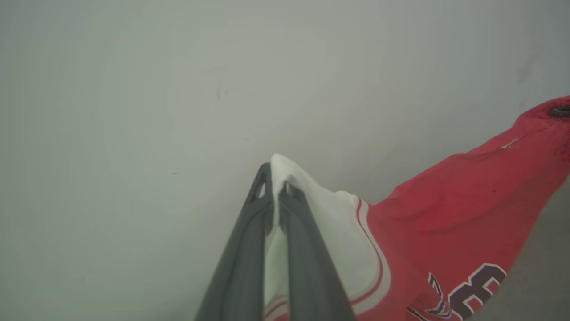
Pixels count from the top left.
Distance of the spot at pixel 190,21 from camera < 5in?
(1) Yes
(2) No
2
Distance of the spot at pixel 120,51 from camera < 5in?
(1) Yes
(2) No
2
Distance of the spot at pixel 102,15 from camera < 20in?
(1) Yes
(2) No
1
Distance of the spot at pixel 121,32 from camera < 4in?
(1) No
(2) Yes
1
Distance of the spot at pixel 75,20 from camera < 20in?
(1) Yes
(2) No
1
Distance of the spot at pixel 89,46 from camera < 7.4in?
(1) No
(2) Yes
1
